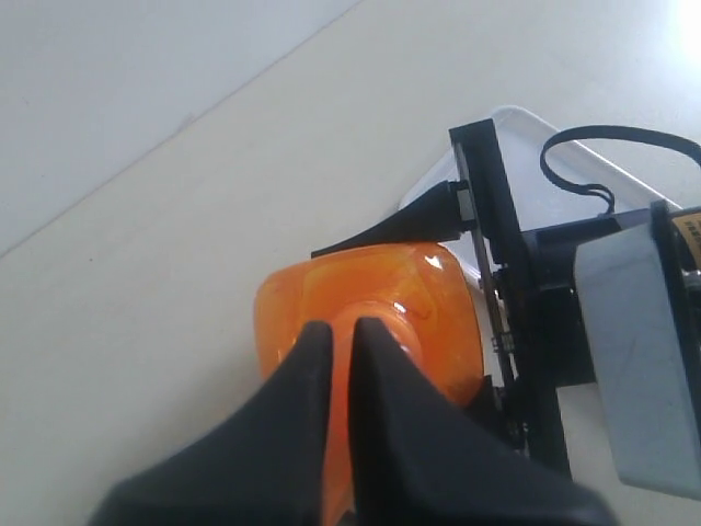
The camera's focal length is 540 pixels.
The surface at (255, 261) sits 0.46 metres from the camera.
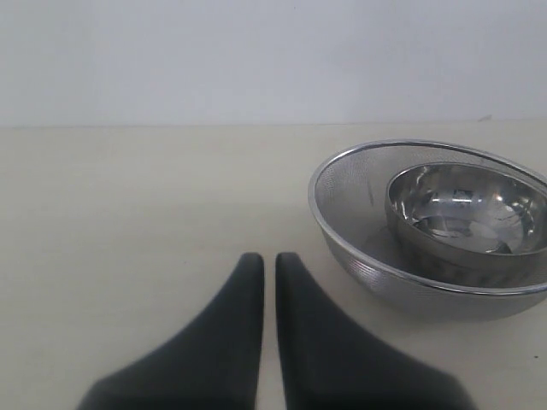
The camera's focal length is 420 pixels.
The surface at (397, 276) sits 0.27 metres from the camera.
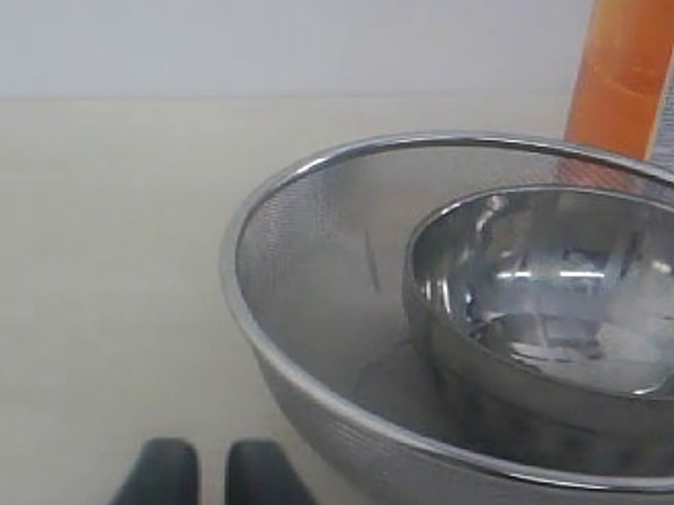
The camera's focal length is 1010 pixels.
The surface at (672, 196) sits 0.44 metres from the camera.
